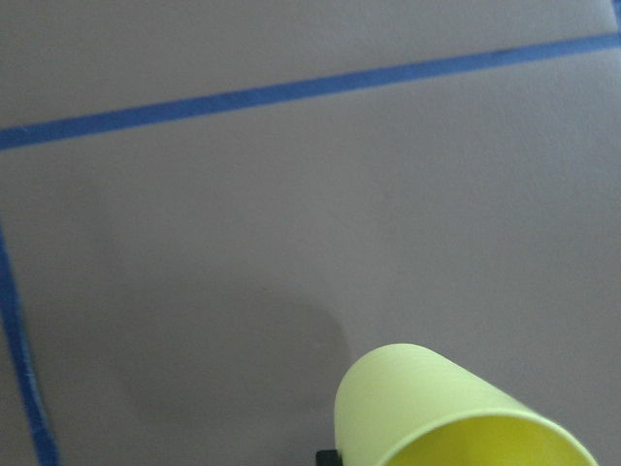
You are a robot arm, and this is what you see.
How far back from the lens is the cup at (441, 414), in centimeters?
14.7 cm
Looking at this photo, what's the depth of the spot at (163, 27), in centimeters?
23.4 cm
How far would I have to move to get from the cup at (441, 414) to the spot at (380, 351) in a straight line, in centimeters?
5.7 cm
Please determine how far apart the spot at (76, 211) and the spot at (558, 156) are. (Unit: centimeters)
27.3 cm
